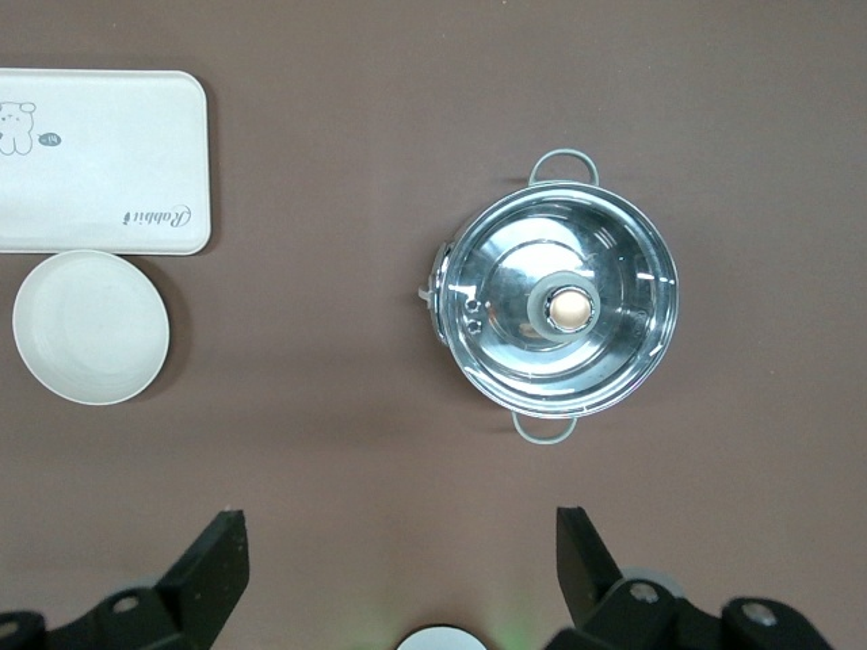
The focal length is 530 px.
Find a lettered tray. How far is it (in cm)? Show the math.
Pixel: (103, 148)
Opposite edges: (105, 71), (105, 251)
Apparent span = 251 - 71 = 180 px
True span ≈ 21.9 cm
Depth = focal length · true span / apparent span = 530 · 21.9 / 180 = 64.5 cm
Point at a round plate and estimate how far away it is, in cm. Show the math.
Pixel: (88, 317)
Opposite edges: (14, 327), (168, 327)
Apparent span = 168 - 14 = 154 px
True span ≈ 19.5 cm
Depth = focal length · true span / apparent span = 530 · 19.5 / 154 = 67.1 cm
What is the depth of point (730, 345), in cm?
66.3
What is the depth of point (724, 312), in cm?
65.8
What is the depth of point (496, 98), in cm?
63.3
